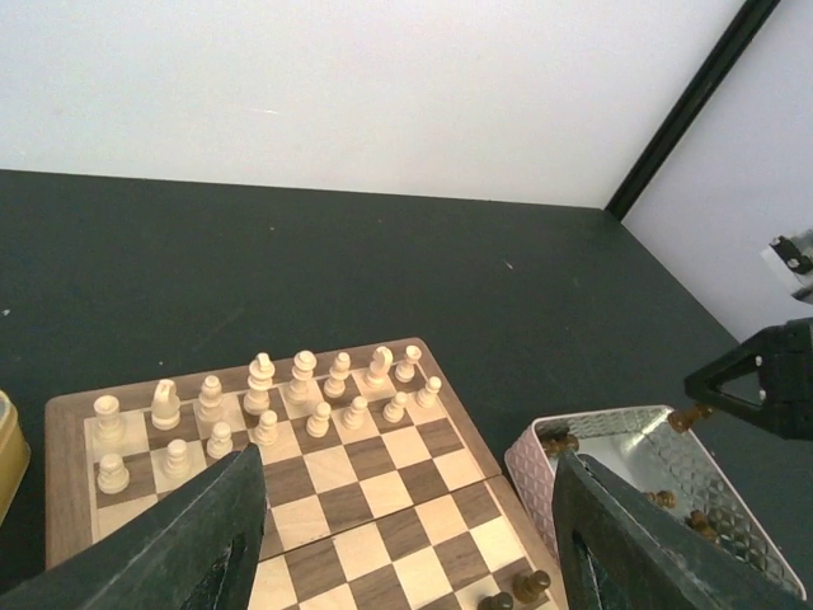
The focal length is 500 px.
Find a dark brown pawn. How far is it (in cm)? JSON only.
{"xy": [529, 587], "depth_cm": 31.2}
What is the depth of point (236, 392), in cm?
36.2
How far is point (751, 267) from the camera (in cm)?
71.8
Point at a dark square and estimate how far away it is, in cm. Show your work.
Pixel: (288, 483)
Endpoints: (281, 461), (293, 500)
Size in the image = √((293 − 281)² + (500 − 461)²) = 41 px
Actual size ≈ 2.7 cm
Distance = focal length × actual size / size in the image = 500 × 2.7 / 41 = 32.9 cm
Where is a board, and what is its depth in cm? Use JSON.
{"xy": [447, 552], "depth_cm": 32.6}
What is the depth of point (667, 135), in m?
0.804
